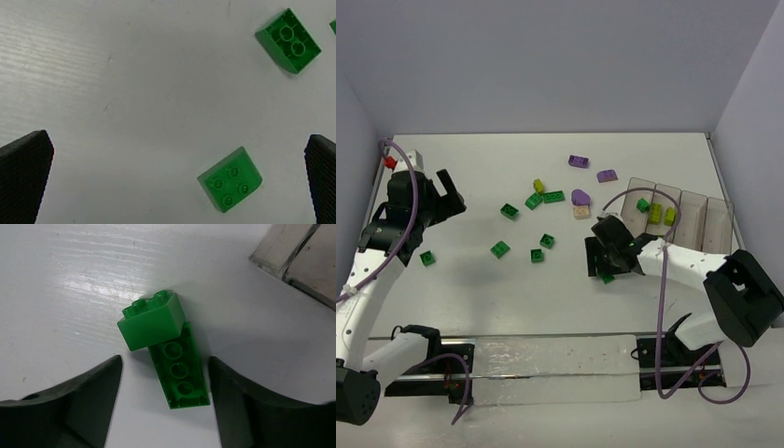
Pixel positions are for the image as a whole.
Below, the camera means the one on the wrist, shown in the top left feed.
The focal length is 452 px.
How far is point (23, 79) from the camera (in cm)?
33.4
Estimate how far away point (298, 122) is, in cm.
39.5
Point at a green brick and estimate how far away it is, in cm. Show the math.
Pixel: (230, 178)
Opposite edges: (208, 197), (253, 165)
Apparent size = sqrt((253 - 208)^2 + (197 - 165)^2) = 55 px
Physical size: about 4.5 cm
Depth = focal length * physical size / apparent size = 452 * 4.5 / 55 = 37.0 cm
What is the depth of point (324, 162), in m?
0.129
